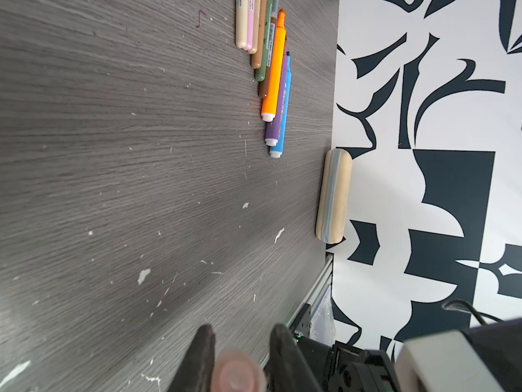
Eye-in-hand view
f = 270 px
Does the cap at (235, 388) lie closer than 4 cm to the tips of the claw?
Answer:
yes
